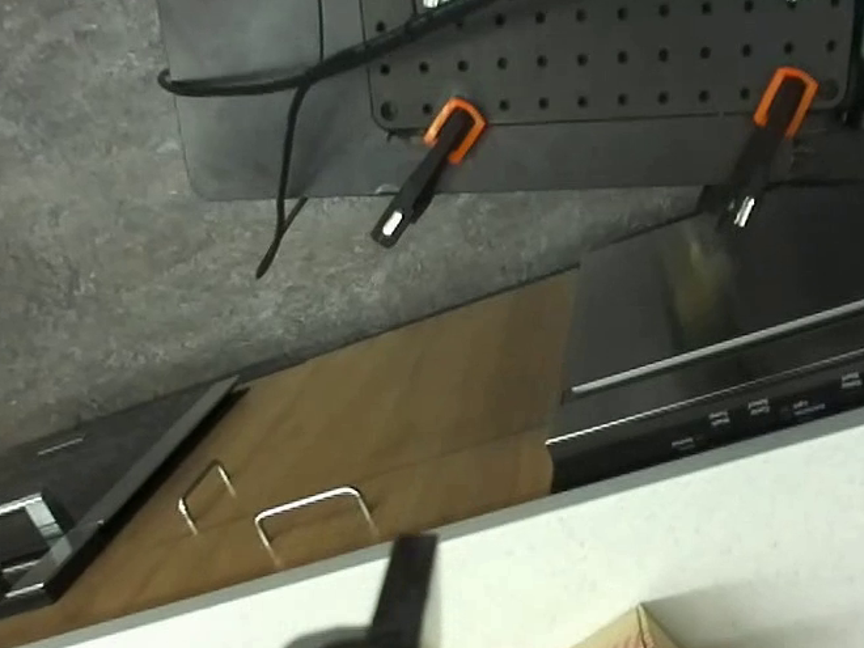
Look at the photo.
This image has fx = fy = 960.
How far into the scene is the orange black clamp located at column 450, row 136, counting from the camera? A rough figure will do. about 625 mm
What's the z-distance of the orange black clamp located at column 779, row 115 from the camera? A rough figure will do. about 601 mm
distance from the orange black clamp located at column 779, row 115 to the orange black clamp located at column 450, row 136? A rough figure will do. about 208 mm
